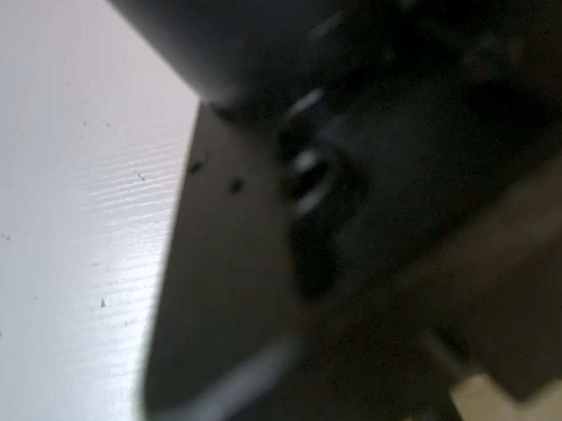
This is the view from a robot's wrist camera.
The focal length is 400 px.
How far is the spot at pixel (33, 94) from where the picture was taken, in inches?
8.8 in
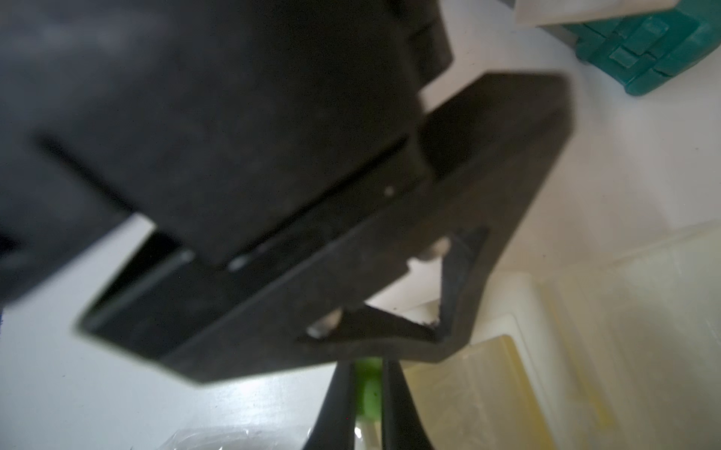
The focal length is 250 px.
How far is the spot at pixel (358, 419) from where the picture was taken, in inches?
3.3 in
